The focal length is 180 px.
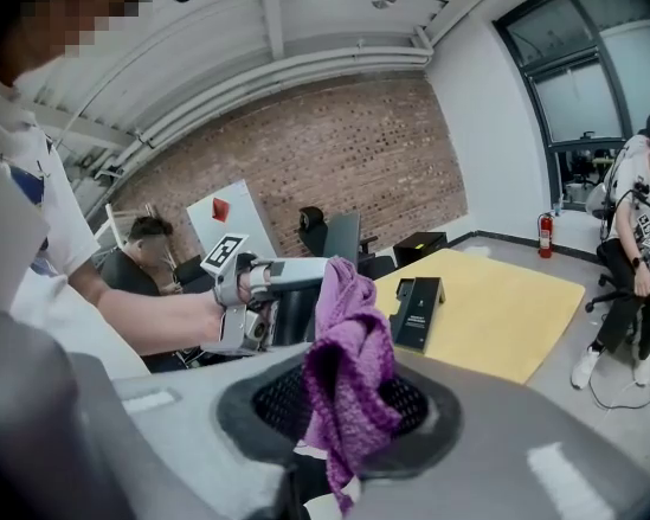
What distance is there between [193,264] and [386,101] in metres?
2.656

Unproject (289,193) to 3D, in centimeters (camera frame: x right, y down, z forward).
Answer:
(-38.2, -69.7, 182.9)

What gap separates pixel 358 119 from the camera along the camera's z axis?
168.5cm

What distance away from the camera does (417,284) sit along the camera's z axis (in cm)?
41.5

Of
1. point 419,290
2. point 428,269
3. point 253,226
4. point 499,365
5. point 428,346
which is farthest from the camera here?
point 253,226

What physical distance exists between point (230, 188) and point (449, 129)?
2.668 metres

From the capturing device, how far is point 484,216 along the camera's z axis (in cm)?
177.7

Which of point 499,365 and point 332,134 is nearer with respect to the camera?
point 499,365

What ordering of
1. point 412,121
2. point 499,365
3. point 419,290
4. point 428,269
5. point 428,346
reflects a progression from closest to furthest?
point 499,365 → point 428,346 → point 419,290 → point 428,269 → point 412,121

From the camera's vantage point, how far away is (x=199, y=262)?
1379 millimetres

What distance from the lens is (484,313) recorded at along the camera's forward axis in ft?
1.067

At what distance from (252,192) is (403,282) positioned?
1.387 meters

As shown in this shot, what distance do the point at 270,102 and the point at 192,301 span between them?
2.254 metres

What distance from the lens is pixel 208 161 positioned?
1.642 meters

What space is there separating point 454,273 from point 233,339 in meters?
0.658

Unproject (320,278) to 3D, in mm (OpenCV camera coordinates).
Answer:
(-5, 20, 191)

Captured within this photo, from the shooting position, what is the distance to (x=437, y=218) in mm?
2014

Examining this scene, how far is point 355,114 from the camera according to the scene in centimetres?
166.9

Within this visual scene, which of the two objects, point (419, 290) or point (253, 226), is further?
point (253, 226)

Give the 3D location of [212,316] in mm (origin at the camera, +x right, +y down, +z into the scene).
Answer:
(-141, 70, 202)

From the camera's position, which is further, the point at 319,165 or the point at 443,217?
the point at 443,217

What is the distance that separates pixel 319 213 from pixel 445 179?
5.755 ft

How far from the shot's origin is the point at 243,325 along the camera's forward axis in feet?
0.601
